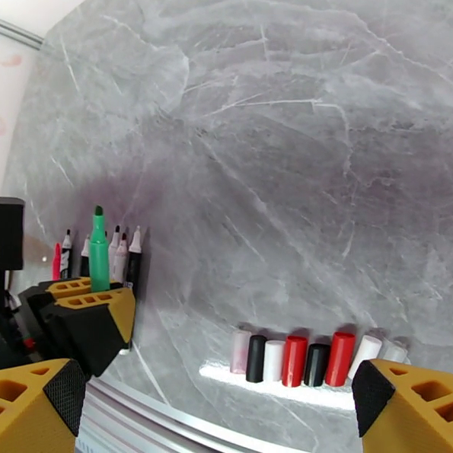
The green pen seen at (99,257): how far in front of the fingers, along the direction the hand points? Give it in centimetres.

It's 13.1 cm.

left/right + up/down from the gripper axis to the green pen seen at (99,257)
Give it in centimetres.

Shift 8.9 cm to the left and 4.1 cm down.

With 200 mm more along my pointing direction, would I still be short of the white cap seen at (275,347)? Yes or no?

no

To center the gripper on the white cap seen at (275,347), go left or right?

Right, that's it.

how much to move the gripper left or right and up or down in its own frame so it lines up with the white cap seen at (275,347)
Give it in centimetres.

Aligning the claw with the white cap seen at (275,347) in the gripper's own frame takes 4.1 cm to the right and 10.1 cm down.

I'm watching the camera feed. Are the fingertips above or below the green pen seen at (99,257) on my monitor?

The fingertips appear below the green pen seen at (99,257) in the picture.

